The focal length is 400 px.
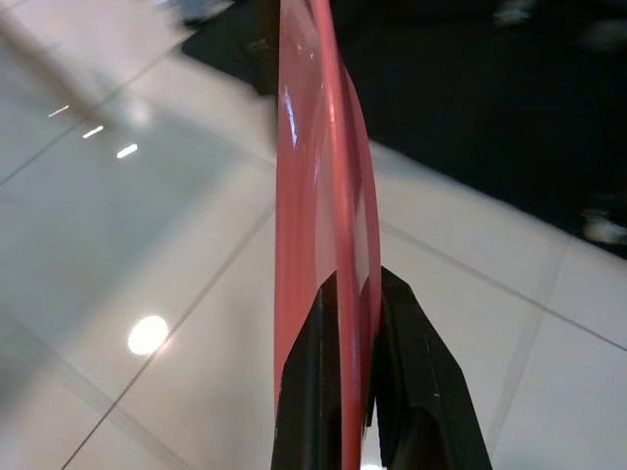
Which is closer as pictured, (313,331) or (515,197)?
(313,331)

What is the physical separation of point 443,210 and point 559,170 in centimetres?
28.2

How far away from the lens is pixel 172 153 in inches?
38.07

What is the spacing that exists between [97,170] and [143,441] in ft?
2.016

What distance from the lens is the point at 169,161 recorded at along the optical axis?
37.58 inches

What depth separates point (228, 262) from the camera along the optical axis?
0.828 metres

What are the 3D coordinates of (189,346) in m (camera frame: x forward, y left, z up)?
(0.750, 0.236, -0.219)

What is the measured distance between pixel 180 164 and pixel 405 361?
96.0cm

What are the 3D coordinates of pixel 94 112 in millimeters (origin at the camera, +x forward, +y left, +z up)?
(1042, 579, 312)

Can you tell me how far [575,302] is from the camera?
78.4cm

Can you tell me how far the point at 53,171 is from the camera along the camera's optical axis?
94.4 cm

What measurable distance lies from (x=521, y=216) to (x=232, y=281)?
64.1 cm

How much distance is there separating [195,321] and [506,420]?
1.923 ft

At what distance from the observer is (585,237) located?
2.752 ft

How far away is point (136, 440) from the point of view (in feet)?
2.192

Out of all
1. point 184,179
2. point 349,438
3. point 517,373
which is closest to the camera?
point 349,438

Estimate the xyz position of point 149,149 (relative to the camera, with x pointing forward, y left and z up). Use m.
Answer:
(0.975, 0.405, 0.200)

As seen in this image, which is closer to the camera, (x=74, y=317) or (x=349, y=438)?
(x=349, y=438)

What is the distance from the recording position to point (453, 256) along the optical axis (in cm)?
83.2

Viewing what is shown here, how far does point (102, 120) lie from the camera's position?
1023mm

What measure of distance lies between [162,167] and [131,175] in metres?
0.072

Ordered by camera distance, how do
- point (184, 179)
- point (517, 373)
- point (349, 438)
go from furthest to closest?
point (184, 179) > point (517, 373) > point (349, 438)

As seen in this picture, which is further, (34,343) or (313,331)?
(34,343)
